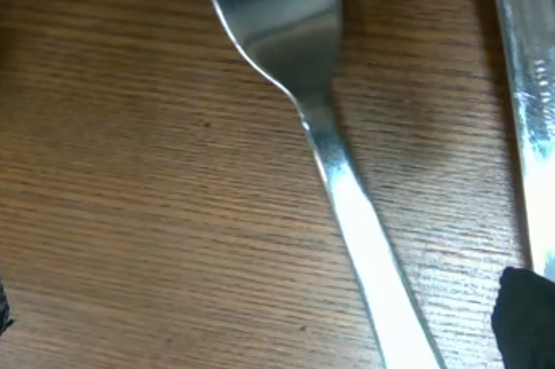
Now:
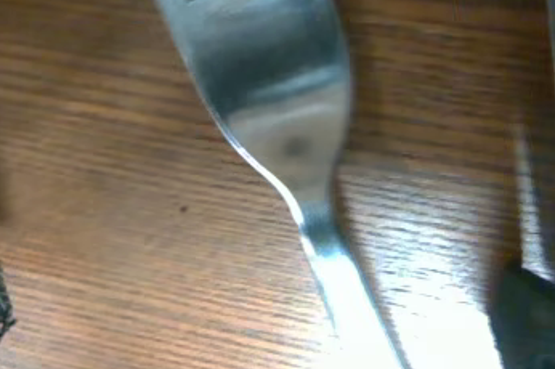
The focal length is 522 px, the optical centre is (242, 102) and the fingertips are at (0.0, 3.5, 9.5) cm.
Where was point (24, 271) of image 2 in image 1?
[69, 193]
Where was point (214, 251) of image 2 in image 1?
[232, 161]
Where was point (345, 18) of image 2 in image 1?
out of view
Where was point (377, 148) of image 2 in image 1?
[363, 61]
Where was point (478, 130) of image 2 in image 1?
[441, 42]
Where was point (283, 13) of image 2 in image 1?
out of view
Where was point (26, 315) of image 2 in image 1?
[71, 235]
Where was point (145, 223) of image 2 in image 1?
[174, 140]
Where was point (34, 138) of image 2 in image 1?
[82, 70]
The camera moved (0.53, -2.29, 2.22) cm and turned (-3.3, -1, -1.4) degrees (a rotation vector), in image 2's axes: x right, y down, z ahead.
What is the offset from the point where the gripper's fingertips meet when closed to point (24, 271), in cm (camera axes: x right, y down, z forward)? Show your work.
Same point in image 1: (69, 193)
Lens distortion: small
With the camera's turn undone = (69, 193) rotated by (3.3, 1, 1.4) degrees = (79, 158)
Shift in y = 158 - 271 = -113 px
Pixels from centre = 158 - 102 = 56 px
Depth = (focal length × move down - pixels from centre × move ahead) / shift = (522 × (-2.29) - 56 × 2.22) / (-113) = (-1195.38 - 124.32) / (-113) = -1319.7 / (-113) = 11.7 cm
Right of the camera = (x - centre x) × depth / focal length = (24 - 242) × 11.7 / 522 = -4.9 cm
Down from the camera = (y - centre y) × depth / focal length = (271 - 102) × 11.7 / 522 = 3.8 cm
Offset = (right, down, depth) - fingertips = (-4.9, 3.8, 11.7) - (0.0, 3.5, 9.5) = (-4.9, 0.3, 2.2) cm
Between the fingers? no
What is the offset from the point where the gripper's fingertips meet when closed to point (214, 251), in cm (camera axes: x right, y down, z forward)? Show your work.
Same point in image 1: (232, 161)
Lens distortion: small
With the camera's turn undone = (232, 161) rotated by (3.3, 1, 1.4) degrees = (240, 131)
Shift in y = 131 - 251 = -120 px
Pixels from centre = 131 - 102 = 29 px
Depth = (focal length × move down - pixels from centre × move ahead) / shift = (522 × (-2.29) - 29 × 2.22) / (-120) = (-1195.38 - 64.38) / (-120) = -1259.76 / (-120) = 10.5 cm
Right of the camera = (x - centre x) × depth / focal length = (214 - 242) × 10.5 / 522 = -0.6 cm
Down from the camera = (y - centre y) × depth / focal length = (251 - 102) × 10.5 / 522 = 3.0 cm
Offset = (right, down, depth) - fingertips = (-0.6, 3.0, 10.5) - (0.0, 3.5, 9.5) = (-0.6, -0.5, 1.0) cm
Between the fingers? maybe
